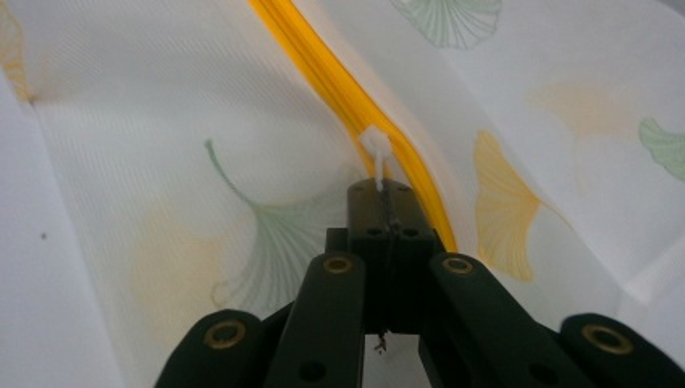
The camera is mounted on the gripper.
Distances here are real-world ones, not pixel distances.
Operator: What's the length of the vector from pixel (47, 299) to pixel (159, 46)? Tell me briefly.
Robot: Around 100 mm.
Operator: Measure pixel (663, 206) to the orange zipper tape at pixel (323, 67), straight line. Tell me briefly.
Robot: Estimated: 146 mm.
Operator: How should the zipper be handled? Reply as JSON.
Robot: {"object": "zipper", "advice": "Grip the pull tab firmly and draw it smoothly along the track, keeping the fabric flat so it doesn't snag."}
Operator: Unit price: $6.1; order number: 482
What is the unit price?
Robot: $6.1
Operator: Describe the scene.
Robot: A dark gripper holds a small white pull tab on a yellow zipper. The zipper runs across pale, thin fabric printed with green and yellow fan-shaped leaves. A plain white surface shows at the left edge.
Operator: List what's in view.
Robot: gripper, zipper, white pull tab, leaf-print fabric, white surface
